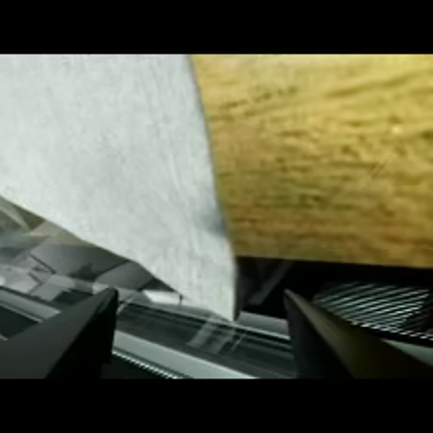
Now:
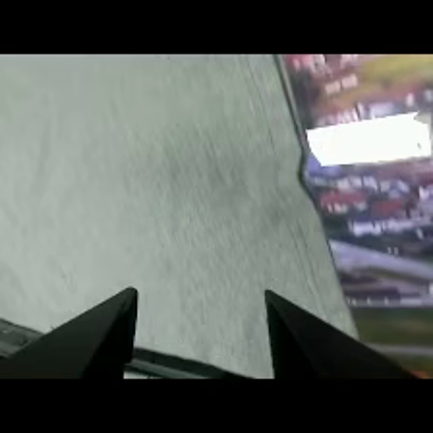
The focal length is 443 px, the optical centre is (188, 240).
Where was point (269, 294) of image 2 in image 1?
on the gripper
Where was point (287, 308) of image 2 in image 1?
on the gripper
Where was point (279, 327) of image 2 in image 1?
on the gripper
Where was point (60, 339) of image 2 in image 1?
on the gripper
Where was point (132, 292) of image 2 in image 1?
on the gripper
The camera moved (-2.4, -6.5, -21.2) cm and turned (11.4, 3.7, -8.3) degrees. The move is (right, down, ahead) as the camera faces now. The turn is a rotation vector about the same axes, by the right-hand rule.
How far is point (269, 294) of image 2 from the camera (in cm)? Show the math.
Same point in image 1: it moves with the camera, so can't triangulate
Depth ≈ 15.9 cm
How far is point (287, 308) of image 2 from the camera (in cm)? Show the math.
Same point in image 1: it moves with the camera, so can't triangulate
Depth ≈ 14.4 cm
